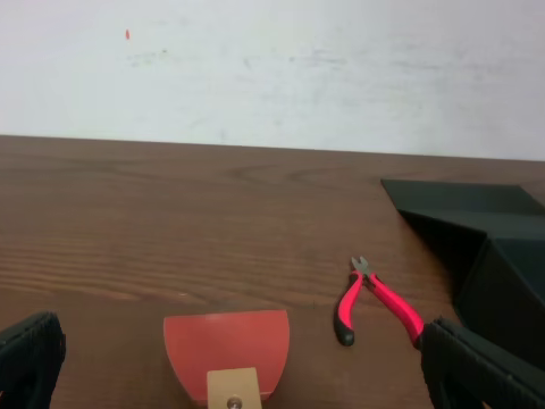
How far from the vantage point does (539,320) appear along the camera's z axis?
240 mm

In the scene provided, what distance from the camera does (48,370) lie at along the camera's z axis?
0.086m

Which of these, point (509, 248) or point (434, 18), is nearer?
point (509, 248)

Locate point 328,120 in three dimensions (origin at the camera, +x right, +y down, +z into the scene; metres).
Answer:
(0.086, -0.130, 0.586)

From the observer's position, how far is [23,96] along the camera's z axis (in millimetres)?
565

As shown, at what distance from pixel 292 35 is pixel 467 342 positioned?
0.515m

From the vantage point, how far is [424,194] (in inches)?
19.83

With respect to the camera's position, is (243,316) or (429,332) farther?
(243,316)

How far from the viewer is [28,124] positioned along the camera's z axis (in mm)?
588

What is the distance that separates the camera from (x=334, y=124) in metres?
0.589

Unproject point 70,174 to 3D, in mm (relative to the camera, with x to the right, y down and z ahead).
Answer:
(-284, -42, 497)

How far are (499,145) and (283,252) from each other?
1.431 feet

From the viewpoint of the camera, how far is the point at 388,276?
1.201 ft

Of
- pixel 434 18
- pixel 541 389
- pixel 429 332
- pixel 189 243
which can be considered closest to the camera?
pixel 541 389

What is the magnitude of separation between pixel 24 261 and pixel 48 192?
13.9 cm

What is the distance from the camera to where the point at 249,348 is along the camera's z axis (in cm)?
26.9

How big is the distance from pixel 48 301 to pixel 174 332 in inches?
4.95

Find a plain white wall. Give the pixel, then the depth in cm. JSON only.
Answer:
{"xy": [333, 57], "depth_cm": 53.8}
